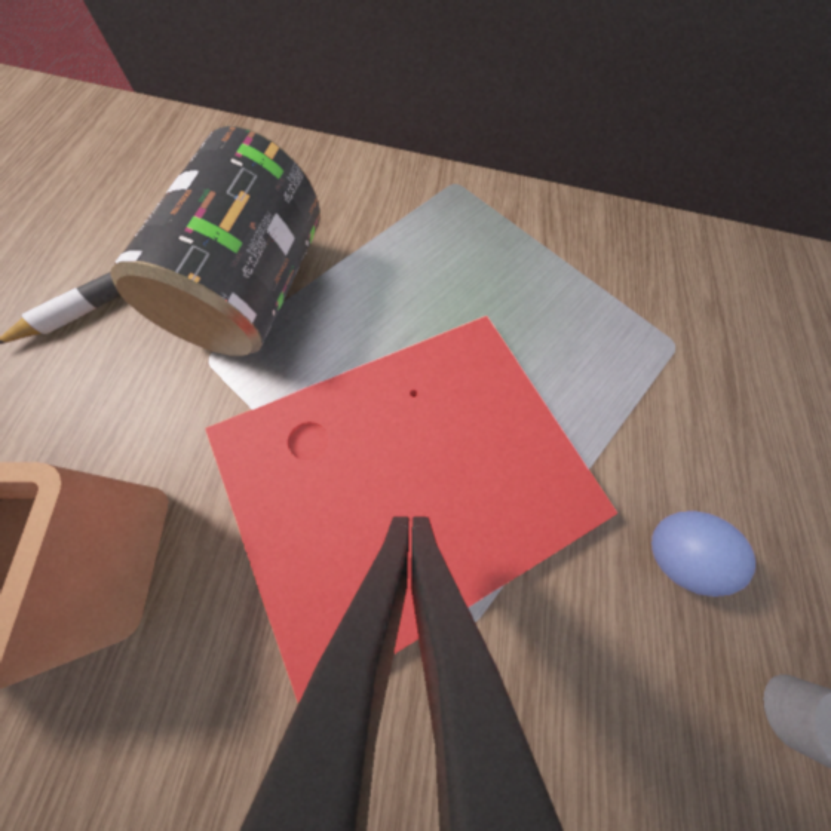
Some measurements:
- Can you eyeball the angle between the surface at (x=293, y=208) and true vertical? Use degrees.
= 26
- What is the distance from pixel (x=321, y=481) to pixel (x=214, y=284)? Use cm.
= 11.2
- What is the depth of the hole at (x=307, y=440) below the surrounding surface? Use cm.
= 0.5
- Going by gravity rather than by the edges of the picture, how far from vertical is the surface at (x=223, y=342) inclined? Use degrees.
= 0
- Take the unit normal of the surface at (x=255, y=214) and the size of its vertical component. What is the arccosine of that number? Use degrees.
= 41
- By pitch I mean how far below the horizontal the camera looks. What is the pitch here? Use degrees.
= 70
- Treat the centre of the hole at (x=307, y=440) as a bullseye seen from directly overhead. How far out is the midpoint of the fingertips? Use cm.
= 7.7
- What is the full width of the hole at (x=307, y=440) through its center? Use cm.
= 2.3
